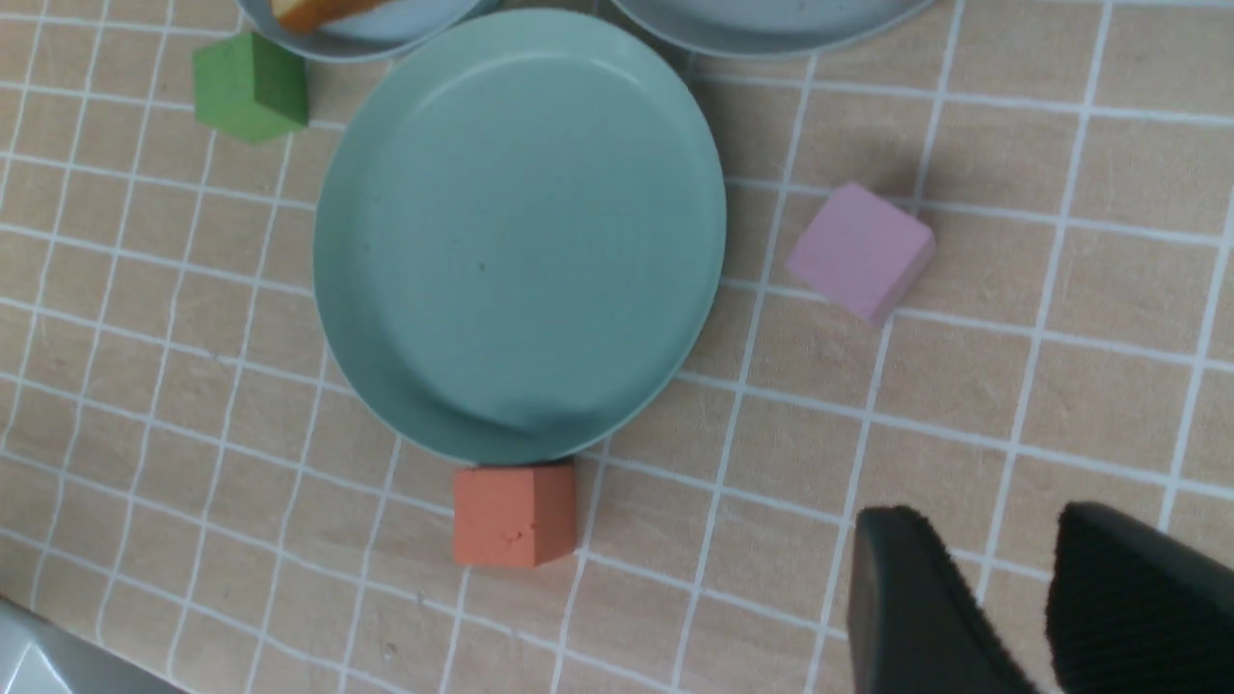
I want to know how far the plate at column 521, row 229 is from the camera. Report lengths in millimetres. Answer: 368 millimetres
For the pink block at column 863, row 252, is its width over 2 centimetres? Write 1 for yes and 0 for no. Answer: 1
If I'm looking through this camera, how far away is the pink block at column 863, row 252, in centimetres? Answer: 28.5 centimetres
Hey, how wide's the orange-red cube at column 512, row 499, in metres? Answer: 0.046 metres
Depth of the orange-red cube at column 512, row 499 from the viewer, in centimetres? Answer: 32.3 centimetres
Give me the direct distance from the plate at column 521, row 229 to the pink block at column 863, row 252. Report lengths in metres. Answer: 0.149 metres
